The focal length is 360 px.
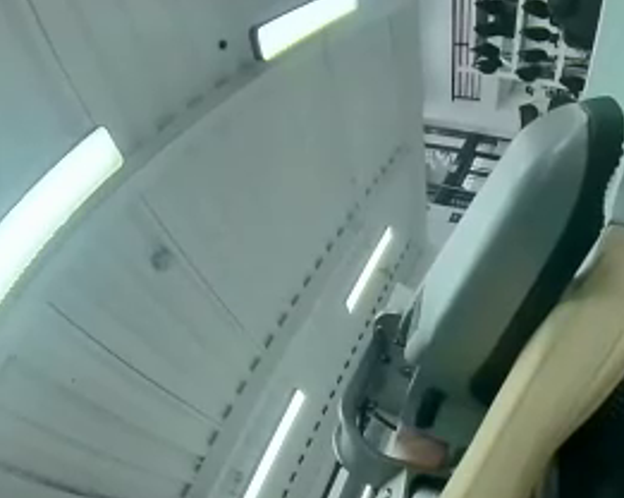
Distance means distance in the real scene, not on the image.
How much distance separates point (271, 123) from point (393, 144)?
240.3 cm

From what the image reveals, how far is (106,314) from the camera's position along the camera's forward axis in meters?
1.997

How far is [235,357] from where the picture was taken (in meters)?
2.968

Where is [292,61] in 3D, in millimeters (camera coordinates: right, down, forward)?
(-180, -1301, 2569)

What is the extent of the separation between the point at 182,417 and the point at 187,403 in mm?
112

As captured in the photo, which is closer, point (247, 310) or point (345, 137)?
point (247, 310)

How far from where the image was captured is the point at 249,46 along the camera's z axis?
8.110 ft

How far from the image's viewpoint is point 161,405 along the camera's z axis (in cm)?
235.9

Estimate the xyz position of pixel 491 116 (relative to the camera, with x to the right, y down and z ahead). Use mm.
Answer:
(3080, -2571, 6086)

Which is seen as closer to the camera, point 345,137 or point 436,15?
point 345,137

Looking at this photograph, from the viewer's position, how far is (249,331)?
3.089m

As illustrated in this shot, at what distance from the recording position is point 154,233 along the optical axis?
2.200 meters

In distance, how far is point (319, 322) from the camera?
391.3cm

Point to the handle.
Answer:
[508, 444]

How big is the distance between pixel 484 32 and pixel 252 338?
336.4cm

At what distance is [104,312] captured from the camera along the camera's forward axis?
1983 millimetres

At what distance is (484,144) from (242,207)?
180.21 inches

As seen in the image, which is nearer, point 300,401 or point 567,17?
point 567,17
